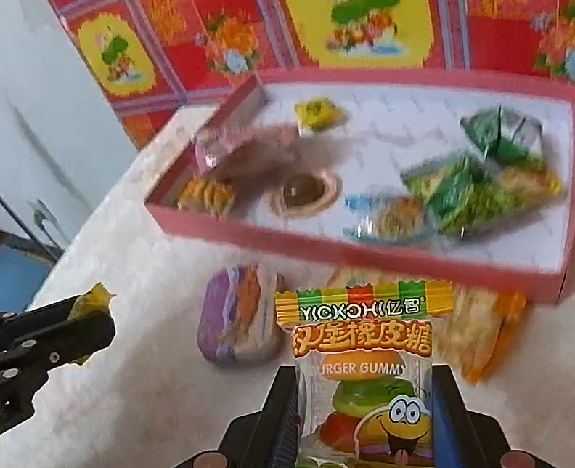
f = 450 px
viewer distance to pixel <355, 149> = 325 mm
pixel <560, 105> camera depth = 270 mm
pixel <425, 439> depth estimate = 97 mm
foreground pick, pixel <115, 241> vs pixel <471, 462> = Pixel <471, 462>
